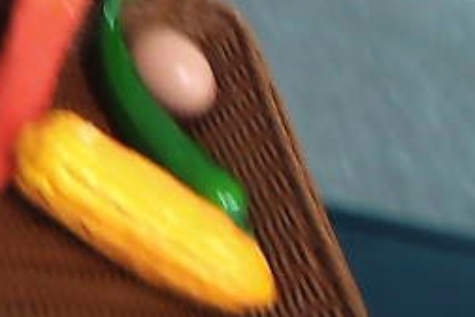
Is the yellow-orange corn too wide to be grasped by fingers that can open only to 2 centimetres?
yes
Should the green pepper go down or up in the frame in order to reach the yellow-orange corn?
down
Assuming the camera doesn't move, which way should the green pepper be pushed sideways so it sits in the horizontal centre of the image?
right
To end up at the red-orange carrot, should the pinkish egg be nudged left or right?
left
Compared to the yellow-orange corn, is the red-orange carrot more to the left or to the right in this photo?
left
